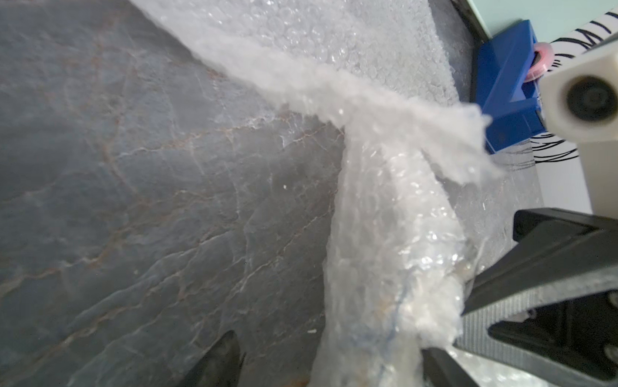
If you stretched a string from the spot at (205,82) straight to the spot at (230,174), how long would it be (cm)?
3.9 cm
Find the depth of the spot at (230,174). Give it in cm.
11.4 cm
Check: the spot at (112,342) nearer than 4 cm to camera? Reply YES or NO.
NO
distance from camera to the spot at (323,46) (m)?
0.154 m
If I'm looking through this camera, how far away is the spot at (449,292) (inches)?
3.5 in
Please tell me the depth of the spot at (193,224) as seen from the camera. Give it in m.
0.103 m
